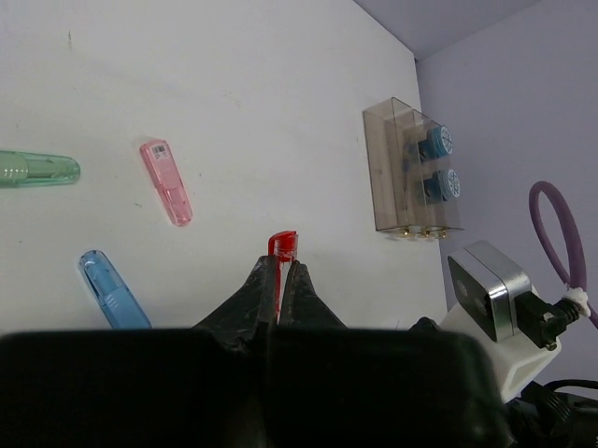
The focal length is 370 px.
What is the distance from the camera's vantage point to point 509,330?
0.618 feet

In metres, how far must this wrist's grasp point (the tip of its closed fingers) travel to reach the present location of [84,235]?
0.226

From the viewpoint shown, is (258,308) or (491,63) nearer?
(258,308)

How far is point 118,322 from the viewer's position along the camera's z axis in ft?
0.973

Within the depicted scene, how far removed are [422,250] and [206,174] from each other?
508 millimetres

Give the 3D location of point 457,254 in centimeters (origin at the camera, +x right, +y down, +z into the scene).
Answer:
(8.8, 1.5, 20.3)

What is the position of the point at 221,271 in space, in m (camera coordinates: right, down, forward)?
(-0.082, 0.046, 0.390)

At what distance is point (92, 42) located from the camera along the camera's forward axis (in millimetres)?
326

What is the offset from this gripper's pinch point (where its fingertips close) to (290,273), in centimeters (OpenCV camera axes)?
(0.3, -0.1, -2.5)

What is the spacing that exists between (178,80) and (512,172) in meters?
0.686

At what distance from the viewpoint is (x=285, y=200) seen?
47.7 cm

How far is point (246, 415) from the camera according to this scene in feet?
0.215

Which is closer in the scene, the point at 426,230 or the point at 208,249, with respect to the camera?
the point at 208,249

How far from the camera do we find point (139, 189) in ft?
1.109

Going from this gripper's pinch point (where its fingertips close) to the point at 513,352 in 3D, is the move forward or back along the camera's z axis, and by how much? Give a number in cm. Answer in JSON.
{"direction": "forward", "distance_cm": 3.6}

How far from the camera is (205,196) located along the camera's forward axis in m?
0.389

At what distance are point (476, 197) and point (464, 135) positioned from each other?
0.476 ft

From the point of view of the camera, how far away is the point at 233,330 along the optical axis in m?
0.077

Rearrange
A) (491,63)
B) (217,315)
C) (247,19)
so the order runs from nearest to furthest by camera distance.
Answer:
1. (217,315)
2. (247,19)
3. (491,63)

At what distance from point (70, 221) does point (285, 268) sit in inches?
9.29

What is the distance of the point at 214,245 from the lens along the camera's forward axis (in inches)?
15.28

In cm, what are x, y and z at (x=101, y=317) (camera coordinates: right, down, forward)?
(-16.2, 7.4, 29.8)

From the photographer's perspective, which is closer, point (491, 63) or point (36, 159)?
point (36, 159)

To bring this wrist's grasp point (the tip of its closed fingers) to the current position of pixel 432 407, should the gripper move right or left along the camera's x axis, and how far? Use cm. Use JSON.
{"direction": "right", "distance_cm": 1.7}

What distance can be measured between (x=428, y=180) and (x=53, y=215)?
25.64 inches

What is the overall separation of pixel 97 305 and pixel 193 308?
0.089 metres

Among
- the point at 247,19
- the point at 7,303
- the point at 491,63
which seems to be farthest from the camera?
the point at 491,63
